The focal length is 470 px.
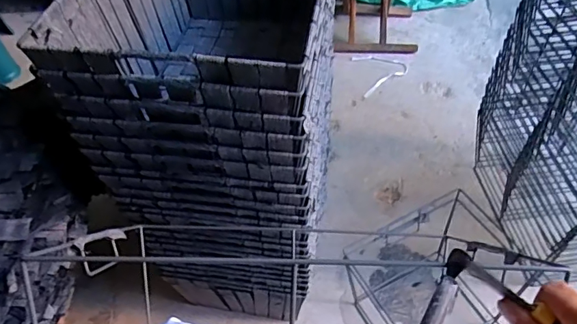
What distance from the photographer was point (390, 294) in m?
0.927

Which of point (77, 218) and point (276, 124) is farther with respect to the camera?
point (77, 218)

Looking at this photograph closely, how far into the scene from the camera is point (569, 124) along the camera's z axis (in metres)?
0.784

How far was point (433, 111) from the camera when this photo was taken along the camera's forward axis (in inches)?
50.51

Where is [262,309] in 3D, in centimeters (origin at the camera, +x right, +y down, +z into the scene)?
(-5.0, 27.9, 88.9)

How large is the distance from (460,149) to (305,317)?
584mm

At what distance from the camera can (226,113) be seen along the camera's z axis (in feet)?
1.456

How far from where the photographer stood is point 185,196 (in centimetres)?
57.7

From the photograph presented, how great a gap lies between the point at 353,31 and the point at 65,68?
1.157 metres

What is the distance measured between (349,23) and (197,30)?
81.3cm

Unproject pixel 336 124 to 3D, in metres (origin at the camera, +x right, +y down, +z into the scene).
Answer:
(0.126, -0.098, 1.247)

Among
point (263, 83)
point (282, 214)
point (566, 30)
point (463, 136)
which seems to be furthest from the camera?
point (463, 136)

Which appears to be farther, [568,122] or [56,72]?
[568,122]

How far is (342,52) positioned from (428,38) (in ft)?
0.965

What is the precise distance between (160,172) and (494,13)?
143.0 centimetres

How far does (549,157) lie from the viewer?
0.835m

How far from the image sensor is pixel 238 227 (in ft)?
2.011

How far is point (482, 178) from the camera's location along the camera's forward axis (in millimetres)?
1115

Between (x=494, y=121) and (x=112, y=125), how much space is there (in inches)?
32.93

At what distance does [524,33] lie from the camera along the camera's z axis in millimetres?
866

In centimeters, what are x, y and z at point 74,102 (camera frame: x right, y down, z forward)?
(-21.1, -5.8, 46.4)

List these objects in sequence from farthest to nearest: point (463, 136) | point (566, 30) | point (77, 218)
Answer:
point (463, 136) > point (566, 30) > point (77, 218)
